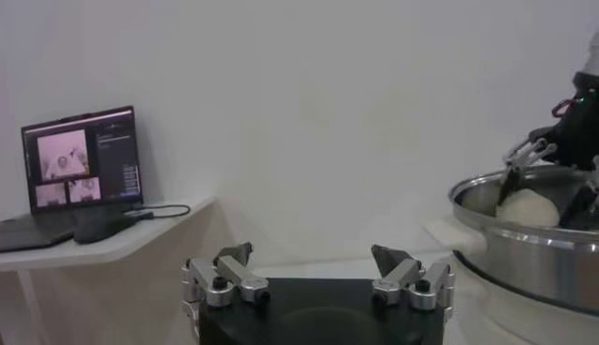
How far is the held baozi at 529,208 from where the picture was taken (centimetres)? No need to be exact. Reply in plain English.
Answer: Looking through the camera, the held baozi at 529,208 is about 44 centimetres away.
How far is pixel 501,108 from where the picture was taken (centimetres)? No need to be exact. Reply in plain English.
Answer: Looking through the camera, pixel 501,108 is about 64 centimetres away.
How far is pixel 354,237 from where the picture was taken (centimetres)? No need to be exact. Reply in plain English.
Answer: Looking through the camera, pixel 354,237 is about 74 centimetres away.
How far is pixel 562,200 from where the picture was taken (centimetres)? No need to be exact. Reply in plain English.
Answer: Looking through the camera, pixel 562,200 is about 46 centimetres away.
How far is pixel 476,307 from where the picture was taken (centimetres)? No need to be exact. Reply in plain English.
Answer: Looking through the camera, pixel 476,307 is about 36 centimetres away.
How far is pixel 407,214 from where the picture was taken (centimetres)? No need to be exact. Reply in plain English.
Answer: Looking through the camera, pixel 407,214 is about 71 centimetres away.
